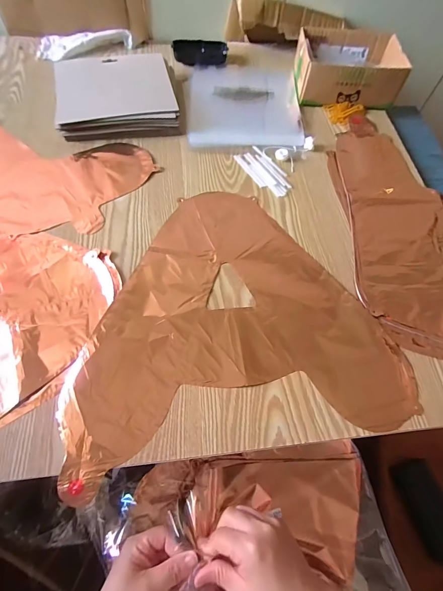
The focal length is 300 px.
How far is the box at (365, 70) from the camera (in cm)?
58.1
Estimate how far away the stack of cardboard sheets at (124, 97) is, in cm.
52.9
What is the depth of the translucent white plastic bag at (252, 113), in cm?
56.4
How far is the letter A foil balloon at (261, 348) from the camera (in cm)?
38.8
